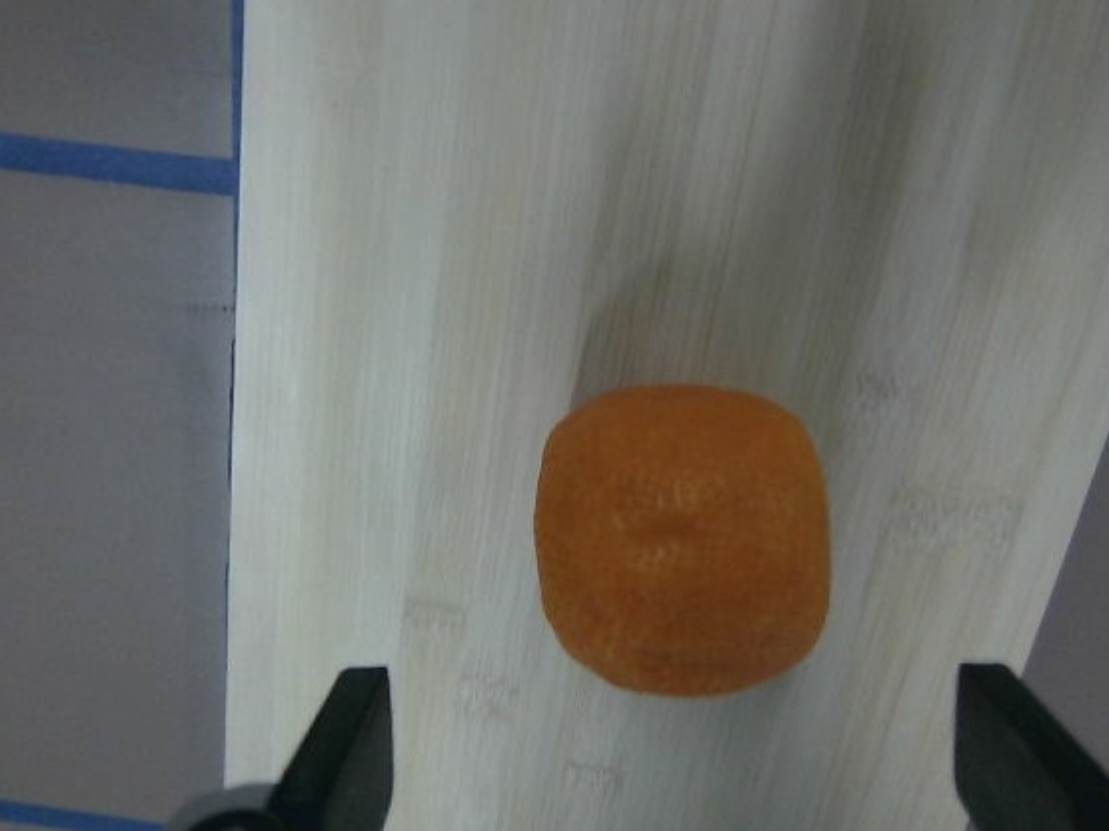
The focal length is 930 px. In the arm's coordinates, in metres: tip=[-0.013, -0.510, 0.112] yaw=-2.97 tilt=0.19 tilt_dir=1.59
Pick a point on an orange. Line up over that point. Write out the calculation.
Orange: at (682, 544)
Going straight down, the gripper lands at: (657, 576)
Offset right in the image ≈ 0.005 m
Offset up in the image ≈ 0.006 m
Image right, in the arm's axes = (cos(yaw), sin(yaw)) = (cos(-2.97), sin(-2.97)) = (-0.985, -0.171)
Image up, in the arm's axes = (-sin(yaw), cos(yaw)) = (0.171, -0.985)
Move = offset right × image right + offset up × image up = 0.005 × (-0.985, -0.171) + 0.006 × (0.171, -0.985) = (-0.004, -0.007) m
Goal = tip + move = (-0.013, -0.510) + (-0.004, -0.007) = (-0.017, -0.517) m
Distance to move = √((-0.004)² + (-0.007)²) = 0.008 m
Lined up before moving (within 0.02 m)? 0.008 < 0.02, so yes
